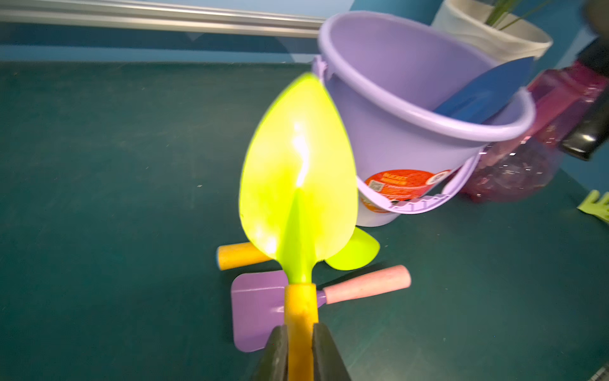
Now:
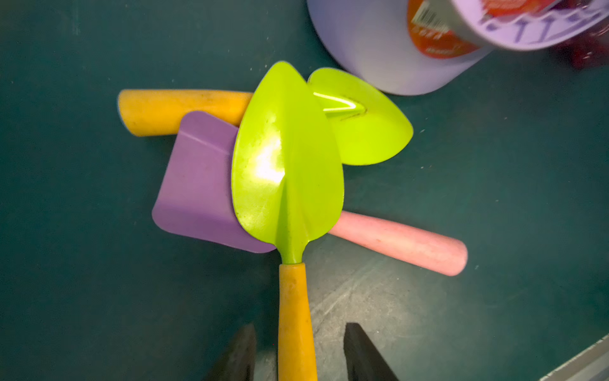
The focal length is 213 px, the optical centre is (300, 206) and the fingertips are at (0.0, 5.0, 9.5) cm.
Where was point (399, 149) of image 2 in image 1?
[373, 257]
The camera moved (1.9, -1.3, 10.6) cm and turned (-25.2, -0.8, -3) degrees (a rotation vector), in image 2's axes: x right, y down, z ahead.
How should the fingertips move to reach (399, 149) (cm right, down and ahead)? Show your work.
In image 1: (373, 257)
Lens distortion: small
Without the rotation = (373, 257) rotated by (25.2, 0.8, 3) degrees = (375, 166)
Shift in x = 375 - 399 = -24 px
Pixels from centre = 375 - 300 = 75 px
Depth = (focal length * move right - pixels from centre * move ahead) / shift = (213 * 1.9 - 75 * 10.6) / (-24) = (404.7 - 795) / (-24) = -390.3 / (-24) = 16.3 cm
Right of the camera ≈ 7.6 cm
Down from the camera ≈ -4.0 cm
Offset = (right, down, depth) - fingertips = (7.6, -4.0, 16.3) - (0.0, 5.0, 9.5) = (7.6, -9.0, 6.8) cm
Between the fingers? no
